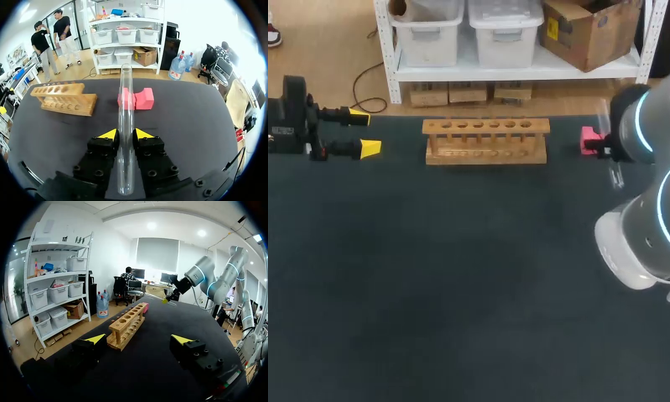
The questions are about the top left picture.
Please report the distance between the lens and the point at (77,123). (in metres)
0.200

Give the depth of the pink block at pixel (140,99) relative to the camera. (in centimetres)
21.8

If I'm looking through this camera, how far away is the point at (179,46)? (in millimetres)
1458

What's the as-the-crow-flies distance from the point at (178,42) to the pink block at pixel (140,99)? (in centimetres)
161.4

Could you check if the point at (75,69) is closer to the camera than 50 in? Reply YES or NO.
NO

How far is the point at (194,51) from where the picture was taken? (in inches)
56.1

